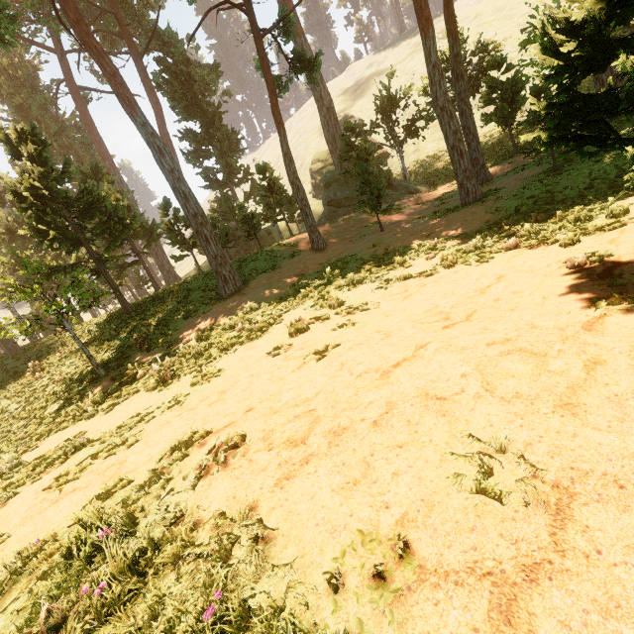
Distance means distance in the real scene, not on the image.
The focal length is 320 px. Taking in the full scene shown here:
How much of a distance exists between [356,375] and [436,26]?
84138mm

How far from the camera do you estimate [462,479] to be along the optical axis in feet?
9.10

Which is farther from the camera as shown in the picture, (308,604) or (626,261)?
(626,261)

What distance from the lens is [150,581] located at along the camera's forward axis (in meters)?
2.79

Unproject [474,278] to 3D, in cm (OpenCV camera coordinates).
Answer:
(423, -103, 854)

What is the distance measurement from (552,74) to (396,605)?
23.2 feet

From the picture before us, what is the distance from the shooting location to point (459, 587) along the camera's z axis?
2.08 meters

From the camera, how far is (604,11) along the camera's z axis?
156 inches

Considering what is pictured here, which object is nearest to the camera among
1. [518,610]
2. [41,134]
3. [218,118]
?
[518,610]

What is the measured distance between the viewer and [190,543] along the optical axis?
299 cm

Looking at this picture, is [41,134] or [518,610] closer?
[518,610]

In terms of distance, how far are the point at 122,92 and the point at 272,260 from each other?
10.0 meters

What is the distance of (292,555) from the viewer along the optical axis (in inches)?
102

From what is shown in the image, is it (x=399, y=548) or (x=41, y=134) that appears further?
(x=41, y=134)

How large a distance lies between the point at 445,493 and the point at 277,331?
759cm

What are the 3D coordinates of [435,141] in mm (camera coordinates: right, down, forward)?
(13140, -19518, 35188)

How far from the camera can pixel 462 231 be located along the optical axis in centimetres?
1355

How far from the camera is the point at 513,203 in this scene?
44.5 ft

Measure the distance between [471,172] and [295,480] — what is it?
16808mm

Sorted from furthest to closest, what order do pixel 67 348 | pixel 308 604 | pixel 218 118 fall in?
1. pixel 218 118
2. pixel 67 348
3. pixel 308 604

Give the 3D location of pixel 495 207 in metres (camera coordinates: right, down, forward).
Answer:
(7.86, -4.81, 13.94)

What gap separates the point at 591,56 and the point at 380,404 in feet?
18.7

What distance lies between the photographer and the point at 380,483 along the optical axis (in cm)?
298
